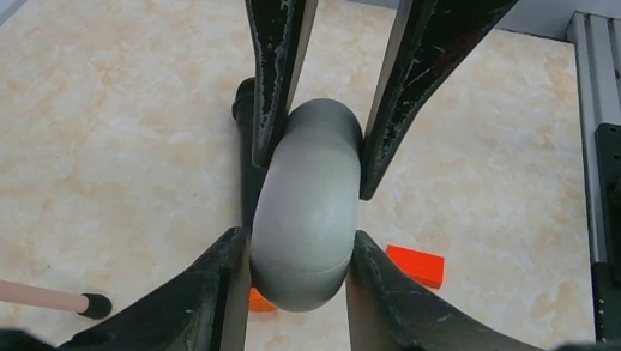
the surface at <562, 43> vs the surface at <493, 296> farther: surface at <562, 43>
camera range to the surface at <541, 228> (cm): 49.1
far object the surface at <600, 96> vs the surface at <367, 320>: surface at <600, 96>
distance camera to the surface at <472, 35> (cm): 10.3
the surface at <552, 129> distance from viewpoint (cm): 57.0
